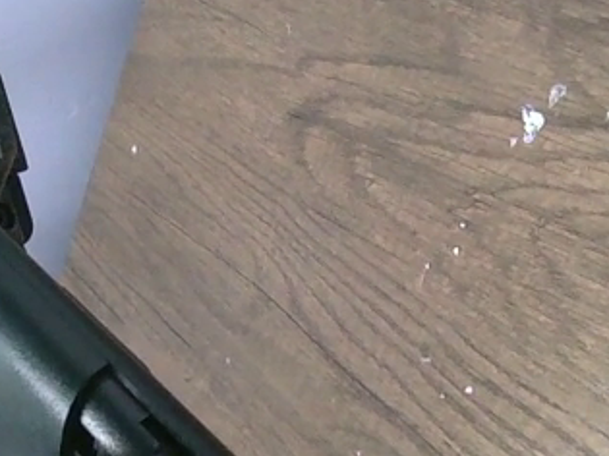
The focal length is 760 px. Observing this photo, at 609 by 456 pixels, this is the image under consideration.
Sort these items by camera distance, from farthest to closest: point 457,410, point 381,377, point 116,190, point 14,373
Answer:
point 116,190 → point 381,377 → point 457,410 → point 14,373

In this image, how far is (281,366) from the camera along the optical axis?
41.9 centimetres

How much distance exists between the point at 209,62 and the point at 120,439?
0.431 meters

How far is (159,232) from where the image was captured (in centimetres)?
52.2

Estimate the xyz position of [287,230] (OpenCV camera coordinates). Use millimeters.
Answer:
(-10, 2, 426)

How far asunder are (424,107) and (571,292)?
114 millimetres

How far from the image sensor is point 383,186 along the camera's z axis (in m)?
0.379

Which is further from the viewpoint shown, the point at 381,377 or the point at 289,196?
the point at 289,196

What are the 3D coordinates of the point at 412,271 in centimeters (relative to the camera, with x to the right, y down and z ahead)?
(5.0, 2.1, 36.0)

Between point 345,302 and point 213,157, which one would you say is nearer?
point 345,302

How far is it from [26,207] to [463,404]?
0.713 feet

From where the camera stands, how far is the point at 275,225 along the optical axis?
17.13 inches

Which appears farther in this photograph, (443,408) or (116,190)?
(116,190)

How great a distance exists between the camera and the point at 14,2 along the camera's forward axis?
57.9 centimetres

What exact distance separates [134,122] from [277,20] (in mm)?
160

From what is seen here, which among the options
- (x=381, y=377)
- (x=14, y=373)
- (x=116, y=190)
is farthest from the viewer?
(x=116, y=190)

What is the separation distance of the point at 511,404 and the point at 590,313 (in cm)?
5.1

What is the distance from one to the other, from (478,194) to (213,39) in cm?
23.3

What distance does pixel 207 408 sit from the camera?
1.523 ft

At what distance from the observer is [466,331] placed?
1.100ft

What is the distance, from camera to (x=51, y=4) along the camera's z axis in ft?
1.954

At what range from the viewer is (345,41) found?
0.409 m

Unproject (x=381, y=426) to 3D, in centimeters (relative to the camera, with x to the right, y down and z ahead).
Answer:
(3.7, 9.6, 36.3)
